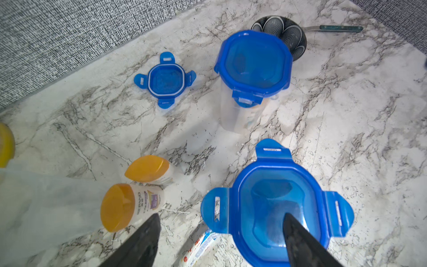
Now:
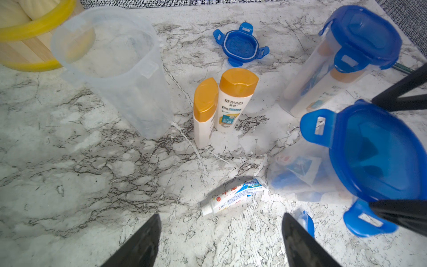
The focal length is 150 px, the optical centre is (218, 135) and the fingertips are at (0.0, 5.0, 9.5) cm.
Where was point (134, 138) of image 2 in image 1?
[90, 231]
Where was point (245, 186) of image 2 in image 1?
[207, 233]
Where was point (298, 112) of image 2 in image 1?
[240, 130]
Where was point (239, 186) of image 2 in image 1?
[201, 237]
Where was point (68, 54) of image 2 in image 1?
out of view
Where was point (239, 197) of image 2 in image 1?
[206, 244]
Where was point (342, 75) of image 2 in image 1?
[250, 107]
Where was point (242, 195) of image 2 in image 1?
[209, 241]
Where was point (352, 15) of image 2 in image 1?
[236, 47]
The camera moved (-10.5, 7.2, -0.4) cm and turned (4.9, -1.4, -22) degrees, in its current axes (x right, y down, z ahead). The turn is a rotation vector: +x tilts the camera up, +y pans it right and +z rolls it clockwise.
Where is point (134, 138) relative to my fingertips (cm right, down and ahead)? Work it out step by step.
In image 1: (90, 231)
Lens distortion: small
With the camera's turn undone = (90, 231) rotated by (-4.9, 1.4, 22) degrees = (61, 190)
Disparity in x = 61 - 134 = -73 px
Pixels from centre = 61 - 218 = -157 px
Depth = (focal length · move right - pixels from centre · move ahead) / disparity = (150 · (-10.5) - (-157) · (-0.4)) / (-73) = (-1575 - 62.8) / (-73) = -1637.8 / (-73) = 22.4 cm
Right of the camera = (x - centre x) · depth / focal length = (134 - 218) · 22.4 / 150 = -12.5 cm
Down from the camera = (y - centre y) · depth / focal length = (138 - 135) · 22.4 / 150 = 0.4 cm
From the fingertips = (right, down, depth) - fingertips = (-12.5, 0.4, 22.4) - (0.0, 5.0, 9.5) = (-12.5, -4.6, 12.9) cm
Between the fingers? no
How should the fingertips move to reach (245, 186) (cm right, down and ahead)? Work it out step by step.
In image 1: (207, 233)
Lens distortion: small
With the camera's turn undone = (207, 233) rotated by (-4.9, 1.4, 22) degrees = (170, 240)
Disparity in x = 170 - 245 = -75 px
Pixels from centre = 170 - 218 = -48 px
Depth = (focal length · move right - pixels from centre · move ahead) / disparity = (150 · (-10.5) - (-48) · (-0.4)) / (-75) = (-1575 - 19.2) / (-75) = -1594.2 / (-75) = 21.3 cm
Right of the camera ≈ 3.8 cm
Down from the camera ≈ 6.7 cm
From the fingertips = (right, down, depth) - fingertips = (3.8, 6.7, 21.3) - (0.0, 5.0, 9.5) = (3.8, 1.7, 11.8) cm
Between the fingers? no
